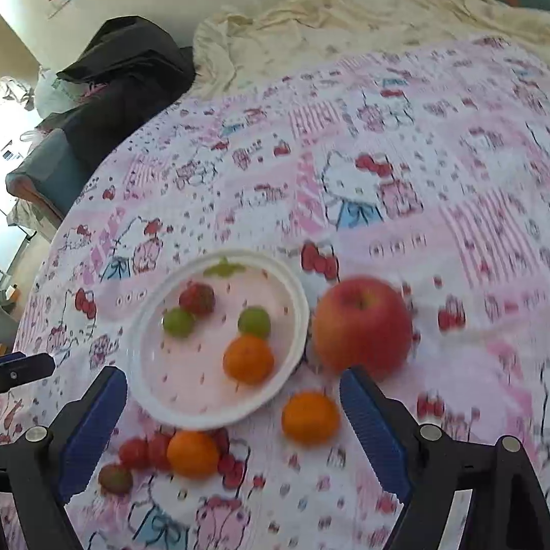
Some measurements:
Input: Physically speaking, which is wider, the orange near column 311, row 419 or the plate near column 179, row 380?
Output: plate
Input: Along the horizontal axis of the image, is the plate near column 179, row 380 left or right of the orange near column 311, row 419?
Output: left
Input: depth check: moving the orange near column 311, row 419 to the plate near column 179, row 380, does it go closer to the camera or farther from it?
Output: farther
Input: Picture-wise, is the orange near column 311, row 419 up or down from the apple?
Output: down
